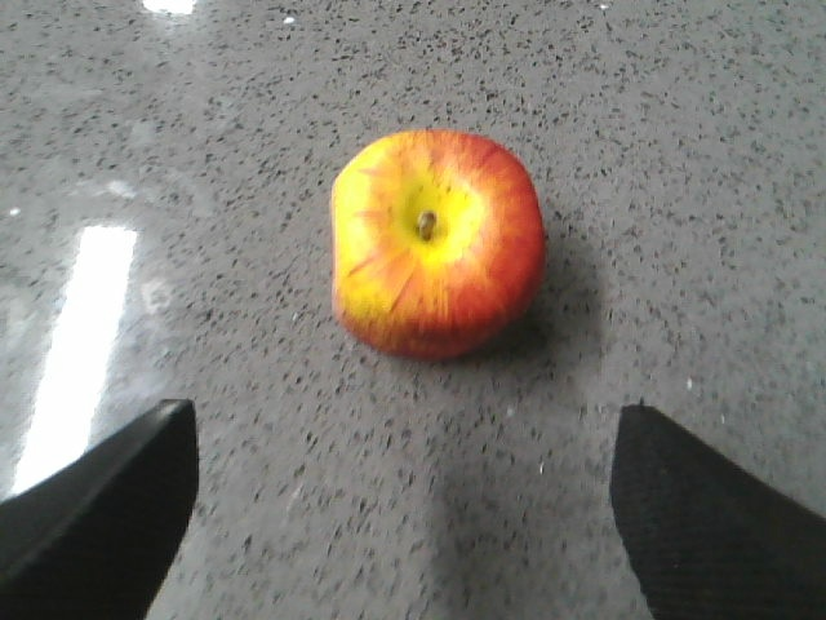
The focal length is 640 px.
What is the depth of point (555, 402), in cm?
23.4
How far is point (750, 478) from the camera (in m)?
0.092
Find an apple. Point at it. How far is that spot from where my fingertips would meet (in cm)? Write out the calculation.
Where the fingertips would meet: pixel (413, 447), depth ≈ 12.0 cm
Apple: pixel (440, 233), depth ≈ 18.7 cm
Forward = object depth - fingertip depth = 18.7 - 12.0 = 6.7 cm
Right of the fingertips ≈ 0.8 cm
Down from the fingertips ≈ -4.6 cm
Distance = √(forward² + right² + down²) = √(6.7² + 0.8² + (-4.6)²) = 8.2 cm
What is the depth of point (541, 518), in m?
0.222
